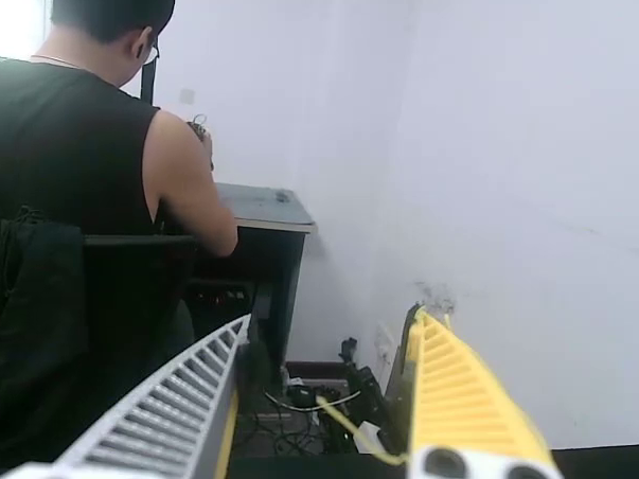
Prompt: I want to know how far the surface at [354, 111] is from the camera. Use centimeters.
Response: about 175.6 centimeters

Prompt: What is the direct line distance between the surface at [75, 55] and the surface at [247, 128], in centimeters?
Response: about 105.7 centimeters

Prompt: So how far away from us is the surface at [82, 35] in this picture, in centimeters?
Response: about 75.0 centimeters

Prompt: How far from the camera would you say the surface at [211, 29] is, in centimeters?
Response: about 168.2 centimeters

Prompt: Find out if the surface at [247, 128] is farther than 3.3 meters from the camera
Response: no

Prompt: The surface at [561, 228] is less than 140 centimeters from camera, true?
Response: yes

